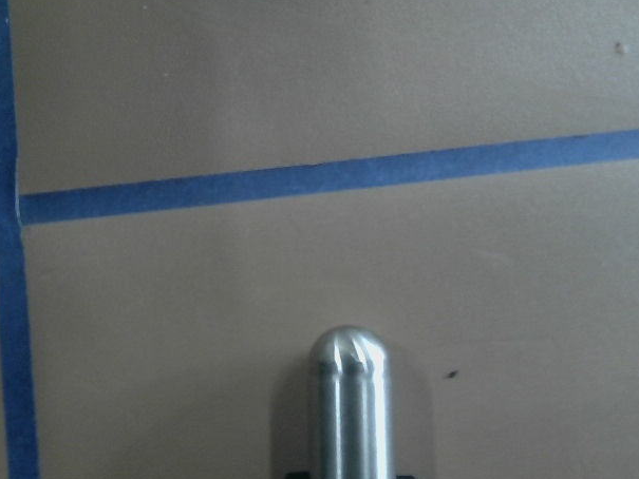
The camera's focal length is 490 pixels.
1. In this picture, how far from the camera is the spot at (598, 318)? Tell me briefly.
Along the camera's viewing axis, the spot at (598, 318) is 15.8 cm out.
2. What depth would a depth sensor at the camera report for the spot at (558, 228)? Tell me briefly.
In this image, the depth of the spot at (558, 228) is roughly 16.0 cm.
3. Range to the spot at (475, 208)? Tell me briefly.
The distance between the lens and the spot at (475, 208) is 16.0 cm.
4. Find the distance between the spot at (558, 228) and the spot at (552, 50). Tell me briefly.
From the spot at (558, 228) to the spot at (552, 50) it is 6.0 cm.
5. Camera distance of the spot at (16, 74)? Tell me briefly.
The z-distance from the camera to the spot at (16, 74) is 16.0 cm.
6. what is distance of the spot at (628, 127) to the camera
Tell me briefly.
Relative to the camera, the spot at (628, 127) sits at a depth of 16.3 cm.
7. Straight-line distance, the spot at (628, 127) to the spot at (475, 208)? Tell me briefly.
The 3D distance between the spot at (628, 127) and the spot at (475, 208) comes to 5.9 cm.
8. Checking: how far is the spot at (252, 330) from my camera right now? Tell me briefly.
Measured from the camera, the spot at (252, 330) is 15.5 cm away.
